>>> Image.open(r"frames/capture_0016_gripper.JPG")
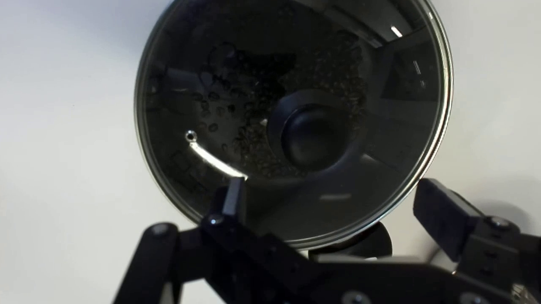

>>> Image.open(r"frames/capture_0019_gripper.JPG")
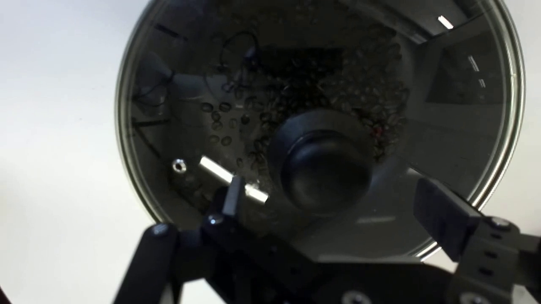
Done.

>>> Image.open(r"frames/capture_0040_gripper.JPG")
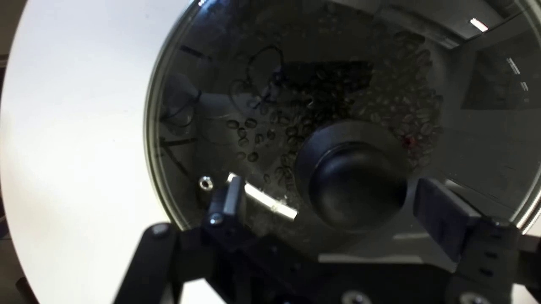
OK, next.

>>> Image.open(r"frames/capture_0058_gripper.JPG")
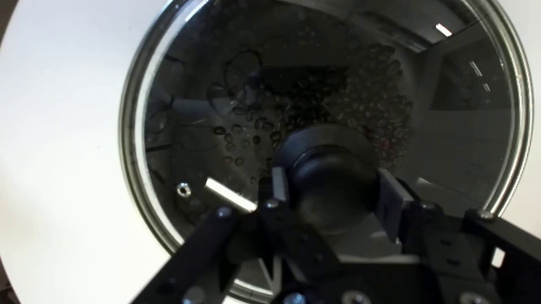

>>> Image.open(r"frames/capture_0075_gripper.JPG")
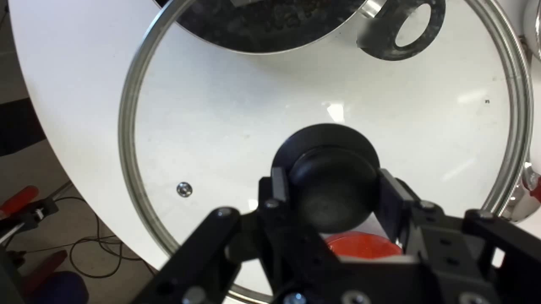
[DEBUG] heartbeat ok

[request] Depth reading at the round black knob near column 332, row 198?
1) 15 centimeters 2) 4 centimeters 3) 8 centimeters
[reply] 1)
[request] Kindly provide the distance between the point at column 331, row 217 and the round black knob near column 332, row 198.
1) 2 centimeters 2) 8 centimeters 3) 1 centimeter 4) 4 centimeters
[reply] 3)
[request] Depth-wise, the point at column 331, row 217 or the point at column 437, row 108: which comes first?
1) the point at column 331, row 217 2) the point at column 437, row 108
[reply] 1)
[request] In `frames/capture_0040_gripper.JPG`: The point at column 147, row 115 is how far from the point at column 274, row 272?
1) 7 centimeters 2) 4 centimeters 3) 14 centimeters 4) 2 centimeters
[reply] 3)
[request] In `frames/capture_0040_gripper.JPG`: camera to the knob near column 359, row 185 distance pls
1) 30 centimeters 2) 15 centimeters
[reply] 2)
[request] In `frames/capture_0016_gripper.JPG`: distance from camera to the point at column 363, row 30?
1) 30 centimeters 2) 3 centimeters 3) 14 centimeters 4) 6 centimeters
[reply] 1)
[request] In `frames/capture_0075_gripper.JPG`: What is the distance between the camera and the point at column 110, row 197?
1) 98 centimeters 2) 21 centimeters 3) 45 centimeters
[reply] 3)
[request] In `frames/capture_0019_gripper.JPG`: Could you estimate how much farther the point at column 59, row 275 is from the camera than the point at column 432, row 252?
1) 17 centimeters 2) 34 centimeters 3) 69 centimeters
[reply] 1)
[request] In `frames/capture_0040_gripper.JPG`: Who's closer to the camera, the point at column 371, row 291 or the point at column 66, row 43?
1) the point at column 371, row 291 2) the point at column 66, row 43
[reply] 1)
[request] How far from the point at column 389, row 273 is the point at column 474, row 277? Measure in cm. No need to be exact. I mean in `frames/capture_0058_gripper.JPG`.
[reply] 2 centimeters
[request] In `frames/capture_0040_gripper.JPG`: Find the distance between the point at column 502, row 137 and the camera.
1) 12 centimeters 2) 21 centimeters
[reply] 2)
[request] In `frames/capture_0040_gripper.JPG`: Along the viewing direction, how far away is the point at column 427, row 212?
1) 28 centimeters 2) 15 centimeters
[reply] 2)
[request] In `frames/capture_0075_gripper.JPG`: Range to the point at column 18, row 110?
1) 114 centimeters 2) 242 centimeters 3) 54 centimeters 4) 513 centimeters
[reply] 3)
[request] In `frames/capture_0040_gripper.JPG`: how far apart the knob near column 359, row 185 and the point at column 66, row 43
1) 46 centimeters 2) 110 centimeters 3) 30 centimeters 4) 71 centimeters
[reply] 3)
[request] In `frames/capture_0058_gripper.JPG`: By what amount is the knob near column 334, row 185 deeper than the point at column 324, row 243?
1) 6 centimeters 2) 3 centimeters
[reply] 1)
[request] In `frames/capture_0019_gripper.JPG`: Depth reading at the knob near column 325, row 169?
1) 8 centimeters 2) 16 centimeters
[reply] 2)
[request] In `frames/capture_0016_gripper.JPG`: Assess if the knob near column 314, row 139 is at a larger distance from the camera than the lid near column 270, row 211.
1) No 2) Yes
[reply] 1)
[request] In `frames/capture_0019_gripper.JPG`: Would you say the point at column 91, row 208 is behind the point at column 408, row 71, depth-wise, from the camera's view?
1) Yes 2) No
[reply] 1)
